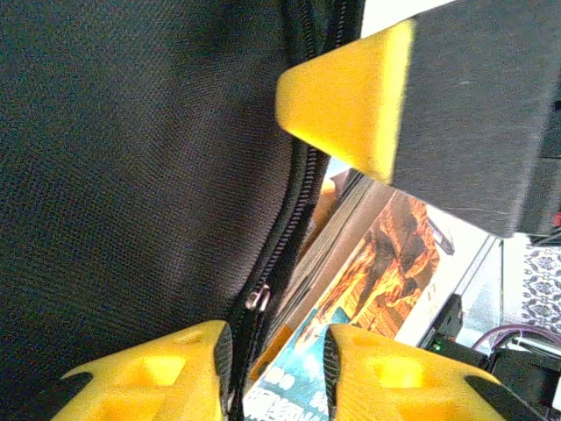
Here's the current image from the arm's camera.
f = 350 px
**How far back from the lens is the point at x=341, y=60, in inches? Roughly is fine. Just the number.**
3

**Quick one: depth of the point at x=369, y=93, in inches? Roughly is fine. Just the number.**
3

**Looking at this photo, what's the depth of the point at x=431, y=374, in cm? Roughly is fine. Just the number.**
7

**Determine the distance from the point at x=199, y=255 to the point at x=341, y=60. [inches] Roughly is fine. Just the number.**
3

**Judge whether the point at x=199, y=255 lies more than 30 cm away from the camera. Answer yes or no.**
no

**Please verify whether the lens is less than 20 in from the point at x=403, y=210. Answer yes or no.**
yes

